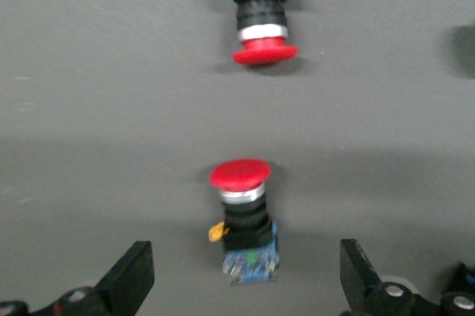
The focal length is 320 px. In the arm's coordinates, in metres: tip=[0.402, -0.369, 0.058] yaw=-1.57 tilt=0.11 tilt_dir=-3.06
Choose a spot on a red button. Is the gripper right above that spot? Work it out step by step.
Red button: pixel (238, 175)
Going straight down, the gripper lands at: (251, 224)
Error right in the picture ≈ -0.008 m
Error up in the picture ≈ 0.033 m
Picture right, in the arm's axes = (cos(yaw), sin(yaw)) = (cos(-1.57), sin(-1.57)) = (0.001, -1.000)
Picture up, in the arm's axes = (-sin(yaw), cos(yaw)) = (1.000, 0.001)
Move = error right × picture right + error up × picture up = -0.008 × (0.001, -1.000) + 0.033 × (1.000, 0.001) = (0.033, 0.008) m
New position = tip + move = (0.402, -0.369) + (0.033, 0.008) = (0.435, -0.361) m
Length of the move = √(0.033² + 0.008²) = 0.034 m
Lined up (within 0.02 m)? 0.034 ≥ 0.02, so no
